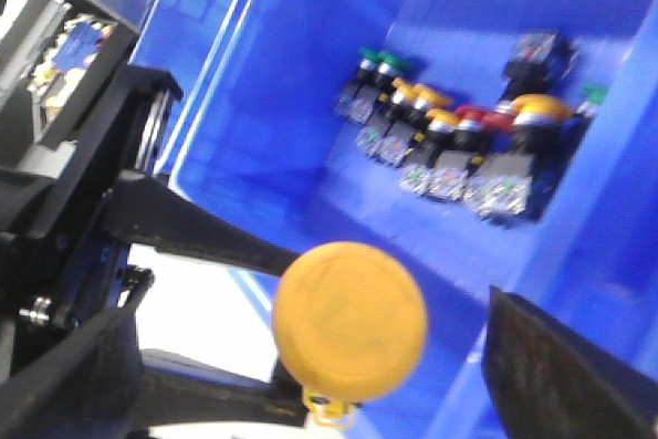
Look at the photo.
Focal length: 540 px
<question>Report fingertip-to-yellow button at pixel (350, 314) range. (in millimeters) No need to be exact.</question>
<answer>9 mm</answer>
